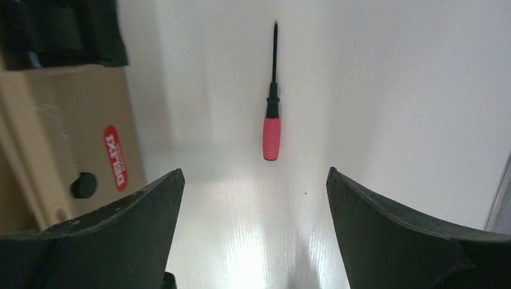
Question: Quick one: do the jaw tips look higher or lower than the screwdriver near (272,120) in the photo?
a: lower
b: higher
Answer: a

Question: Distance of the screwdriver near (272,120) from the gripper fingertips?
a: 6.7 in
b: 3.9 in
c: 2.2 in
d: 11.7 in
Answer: a

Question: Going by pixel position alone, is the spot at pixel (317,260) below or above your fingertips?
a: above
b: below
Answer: b

